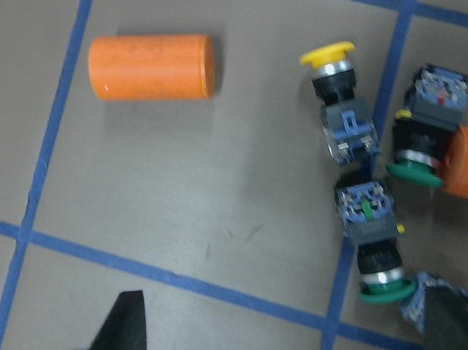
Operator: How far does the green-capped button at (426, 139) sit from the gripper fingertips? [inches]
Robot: 7 inches
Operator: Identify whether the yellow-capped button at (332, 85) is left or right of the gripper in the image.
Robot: right
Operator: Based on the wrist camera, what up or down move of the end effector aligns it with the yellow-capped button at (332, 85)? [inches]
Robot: 3 inches up
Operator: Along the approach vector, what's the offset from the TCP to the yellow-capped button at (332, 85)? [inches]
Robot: 6 inches
